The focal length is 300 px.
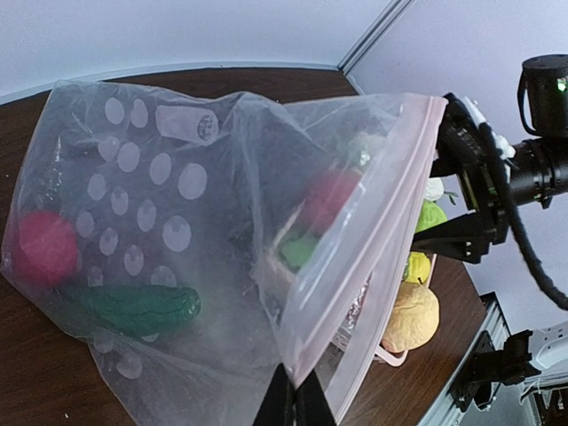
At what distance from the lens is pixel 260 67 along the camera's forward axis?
1.786 ft

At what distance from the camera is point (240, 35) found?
471mm

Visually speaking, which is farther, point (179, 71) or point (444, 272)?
point (444, 272)

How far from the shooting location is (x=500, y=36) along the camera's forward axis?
0.424m

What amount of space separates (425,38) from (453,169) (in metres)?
0.486

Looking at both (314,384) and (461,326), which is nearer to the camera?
(314,384)

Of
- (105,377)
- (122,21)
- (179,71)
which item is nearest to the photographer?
(105,377)

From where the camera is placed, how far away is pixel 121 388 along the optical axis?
22.6cm

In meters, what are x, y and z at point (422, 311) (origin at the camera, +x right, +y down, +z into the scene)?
(0.136, 0.092, 0.280)

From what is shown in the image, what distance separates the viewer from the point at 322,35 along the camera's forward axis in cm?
57.3

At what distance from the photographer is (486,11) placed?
42.1 cm

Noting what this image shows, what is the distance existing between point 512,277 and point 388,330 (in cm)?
50.8

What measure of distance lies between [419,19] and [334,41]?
0.213m

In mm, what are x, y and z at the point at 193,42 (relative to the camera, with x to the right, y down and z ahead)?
(-169, -309, 431)

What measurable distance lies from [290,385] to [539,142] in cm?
28.0

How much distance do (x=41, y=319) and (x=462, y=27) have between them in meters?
0.853

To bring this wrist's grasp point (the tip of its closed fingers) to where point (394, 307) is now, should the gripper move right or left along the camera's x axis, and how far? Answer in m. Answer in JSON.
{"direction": "right", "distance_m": 0.106}

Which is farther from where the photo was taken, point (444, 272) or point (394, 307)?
point (444, 272)

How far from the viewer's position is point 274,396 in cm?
7.1

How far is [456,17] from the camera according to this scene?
1.562 feet

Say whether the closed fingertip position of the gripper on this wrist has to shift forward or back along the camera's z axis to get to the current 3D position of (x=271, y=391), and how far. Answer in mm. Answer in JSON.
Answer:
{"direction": "back", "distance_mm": 20}

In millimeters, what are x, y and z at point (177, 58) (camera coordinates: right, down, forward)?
(-199, -288, 444)

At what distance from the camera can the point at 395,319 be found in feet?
0.937

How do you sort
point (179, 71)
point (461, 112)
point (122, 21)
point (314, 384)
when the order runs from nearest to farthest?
point (314, 384) < point (461, 112) < point (122, 21) < point (179, 71)

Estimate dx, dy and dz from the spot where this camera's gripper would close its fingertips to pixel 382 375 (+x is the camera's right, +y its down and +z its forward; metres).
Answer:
(0.131, 0.170, 0.288)

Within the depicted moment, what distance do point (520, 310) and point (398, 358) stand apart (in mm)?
524

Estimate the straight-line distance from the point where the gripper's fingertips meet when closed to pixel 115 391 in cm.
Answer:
24.7
